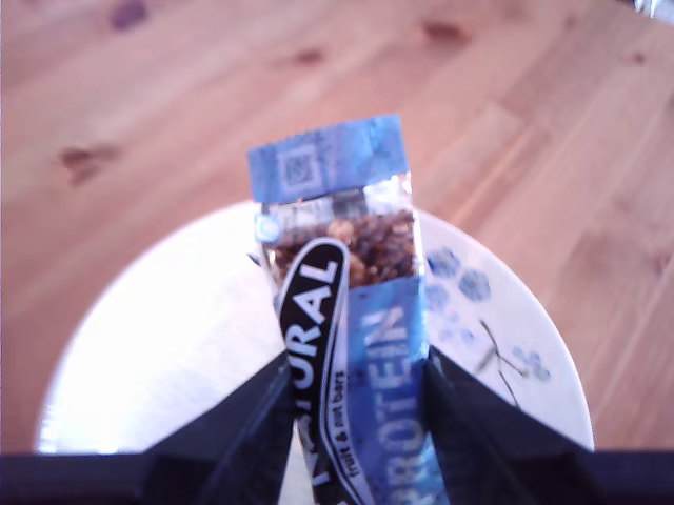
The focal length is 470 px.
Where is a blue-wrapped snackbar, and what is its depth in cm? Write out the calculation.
Location: (335, 221)
Edge pixels: (282, 332), (423, 308)
Span in pixels = √((423 − 282)² + (332 − 308)²) = 143 px
True span ≈ 3.7 cm
Depth = focal length × true span / span in pixels = 470 × 3.7 / 143 = 12.2 cm
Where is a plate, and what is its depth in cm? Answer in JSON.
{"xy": [183, 326], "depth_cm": 20.7}
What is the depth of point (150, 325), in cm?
19.9
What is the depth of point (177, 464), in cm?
6.3
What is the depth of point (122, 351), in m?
0.189
